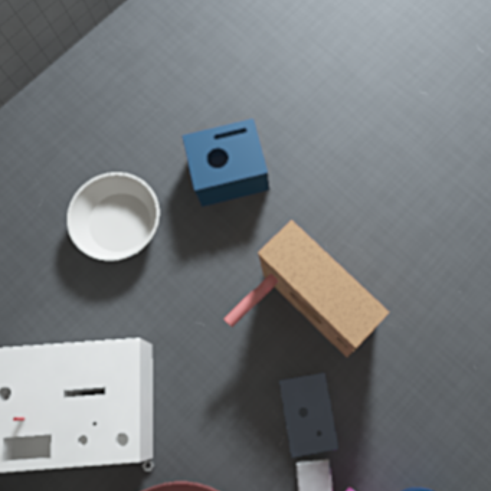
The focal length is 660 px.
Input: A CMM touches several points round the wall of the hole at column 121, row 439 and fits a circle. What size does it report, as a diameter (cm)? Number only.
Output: 1.3
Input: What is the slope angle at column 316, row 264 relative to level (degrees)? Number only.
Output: 0
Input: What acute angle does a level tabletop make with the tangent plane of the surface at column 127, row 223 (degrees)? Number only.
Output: 0
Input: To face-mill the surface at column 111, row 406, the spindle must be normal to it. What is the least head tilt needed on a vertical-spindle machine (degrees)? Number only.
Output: 0
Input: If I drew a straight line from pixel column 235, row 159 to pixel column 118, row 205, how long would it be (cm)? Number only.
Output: 15.1
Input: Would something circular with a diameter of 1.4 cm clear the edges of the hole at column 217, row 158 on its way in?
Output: Yes
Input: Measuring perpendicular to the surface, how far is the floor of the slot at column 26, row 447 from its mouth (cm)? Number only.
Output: 2.4
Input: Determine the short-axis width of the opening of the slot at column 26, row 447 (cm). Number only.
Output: 2.2
